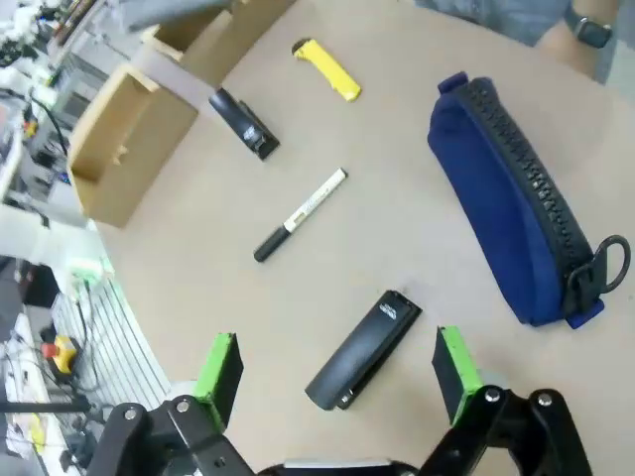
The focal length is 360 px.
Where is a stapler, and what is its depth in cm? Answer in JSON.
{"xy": [361, 349], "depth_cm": 28.1}
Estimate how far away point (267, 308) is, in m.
0.380
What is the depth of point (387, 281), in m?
0.327
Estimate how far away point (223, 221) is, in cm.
44.0
